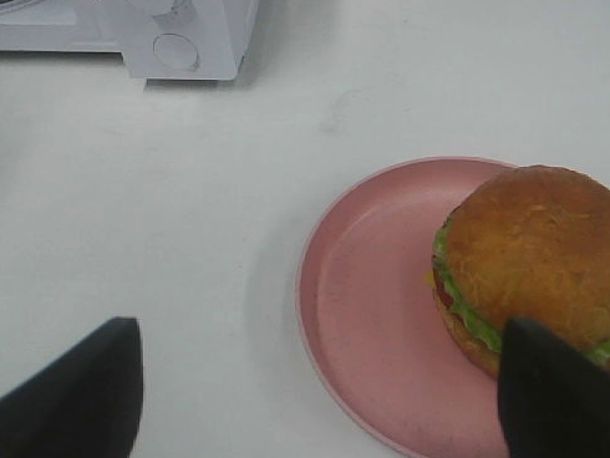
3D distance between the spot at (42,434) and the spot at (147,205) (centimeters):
40
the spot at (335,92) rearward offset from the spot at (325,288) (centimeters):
12
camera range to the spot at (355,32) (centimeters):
58
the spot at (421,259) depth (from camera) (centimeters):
42
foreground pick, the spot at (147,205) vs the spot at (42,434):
spot at (42,434)
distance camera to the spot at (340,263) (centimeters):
42
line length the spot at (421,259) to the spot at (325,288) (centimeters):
7
